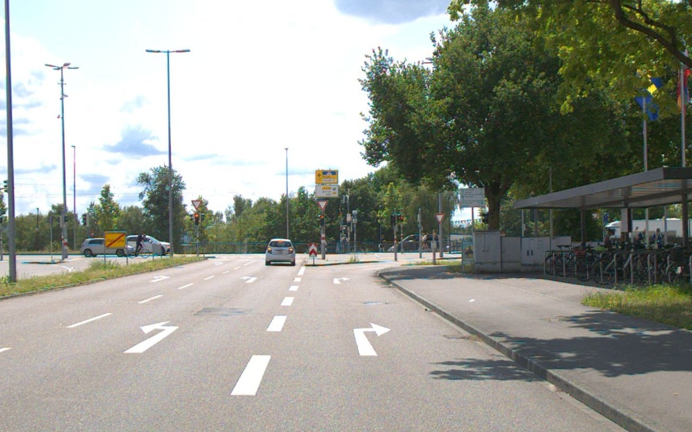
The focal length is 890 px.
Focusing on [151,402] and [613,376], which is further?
[613,376]

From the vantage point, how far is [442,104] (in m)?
36.0

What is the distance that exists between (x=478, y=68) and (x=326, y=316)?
1932 cm

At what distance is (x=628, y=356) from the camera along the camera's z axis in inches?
425

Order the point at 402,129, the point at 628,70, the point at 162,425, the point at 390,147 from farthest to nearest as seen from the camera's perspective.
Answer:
1. the point at 390,147
2. the point at 402,129
3. the point at 628,70
4. the point at 162,425

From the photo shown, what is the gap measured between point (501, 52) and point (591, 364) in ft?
83.9

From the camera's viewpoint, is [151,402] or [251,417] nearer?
[251,417]

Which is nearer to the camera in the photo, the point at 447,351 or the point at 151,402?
the point at 151,402

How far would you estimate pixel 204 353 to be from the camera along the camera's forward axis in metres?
12.0

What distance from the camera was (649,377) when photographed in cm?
921

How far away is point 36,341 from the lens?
13.3 metres

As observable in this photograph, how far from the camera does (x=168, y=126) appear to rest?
53388 mm

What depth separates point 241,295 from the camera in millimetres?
24621

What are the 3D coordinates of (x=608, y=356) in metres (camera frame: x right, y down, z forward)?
(3.23, 1.65, 10.90)

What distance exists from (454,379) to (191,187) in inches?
2224

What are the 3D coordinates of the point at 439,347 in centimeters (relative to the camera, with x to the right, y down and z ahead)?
(136, 183, 1289)

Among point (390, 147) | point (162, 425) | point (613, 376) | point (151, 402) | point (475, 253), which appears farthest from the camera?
point (390, 147)

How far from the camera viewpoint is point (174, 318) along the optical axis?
17348mm

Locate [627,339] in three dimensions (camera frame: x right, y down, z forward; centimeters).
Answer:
(394, 165, 1238)

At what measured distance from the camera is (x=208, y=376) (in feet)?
33.0

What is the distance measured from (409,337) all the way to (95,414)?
7.46 metres

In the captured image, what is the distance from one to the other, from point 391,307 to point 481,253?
49.7 feet

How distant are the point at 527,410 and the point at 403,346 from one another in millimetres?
4731
